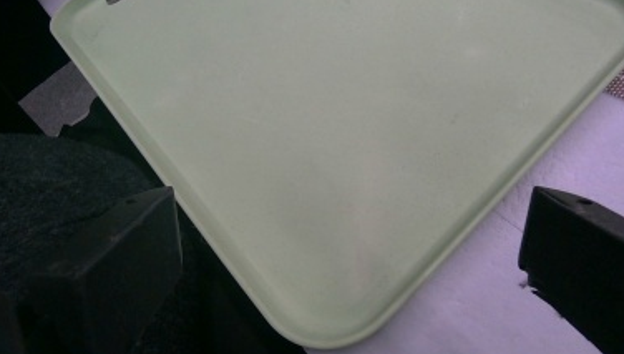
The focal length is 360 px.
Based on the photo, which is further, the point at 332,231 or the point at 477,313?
the point at 332,231

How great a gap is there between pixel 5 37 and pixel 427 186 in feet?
4.642

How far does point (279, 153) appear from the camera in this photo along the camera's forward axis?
0.212 m

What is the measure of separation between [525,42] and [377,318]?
18.0 cm

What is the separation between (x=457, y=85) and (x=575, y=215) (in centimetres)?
14.7

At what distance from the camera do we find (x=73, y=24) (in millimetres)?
326

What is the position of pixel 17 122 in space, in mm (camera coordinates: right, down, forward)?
(-357, -66, 438)

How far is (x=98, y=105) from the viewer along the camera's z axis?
1.255 feet

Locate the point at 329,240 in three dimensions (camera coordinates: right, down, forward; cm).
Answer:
(0.9, 3.2, 18.1)

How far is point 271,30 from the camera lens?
266 millimetres

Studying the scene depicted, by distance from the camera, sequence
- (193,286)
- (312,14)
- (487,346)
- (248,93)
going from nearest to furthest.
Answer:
(487,346), (193,286), (248,93), (312,14)

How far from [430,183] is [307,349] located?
0.099m

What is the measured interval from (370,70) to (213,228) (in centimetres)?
13.5

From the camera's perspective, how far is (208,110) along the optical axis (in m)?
0.241

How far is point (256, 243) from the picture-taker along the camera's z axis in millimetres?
189

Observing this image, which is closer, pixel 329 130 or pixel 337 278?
pixel 337 278

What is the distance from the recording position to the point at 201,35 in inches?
11.04

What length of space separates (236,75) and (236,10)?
2.79 inches

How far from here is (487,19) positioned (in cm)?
22.5

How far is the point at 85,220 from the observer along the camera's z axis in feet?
0.686

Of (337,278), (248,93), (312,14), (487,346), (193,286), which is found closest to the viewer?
(487,346)

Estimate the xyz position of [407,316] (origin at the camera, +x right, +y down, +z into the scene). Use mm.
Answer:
(42, 61, 157)

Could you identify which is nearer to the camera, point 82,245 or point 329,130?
point 82,245
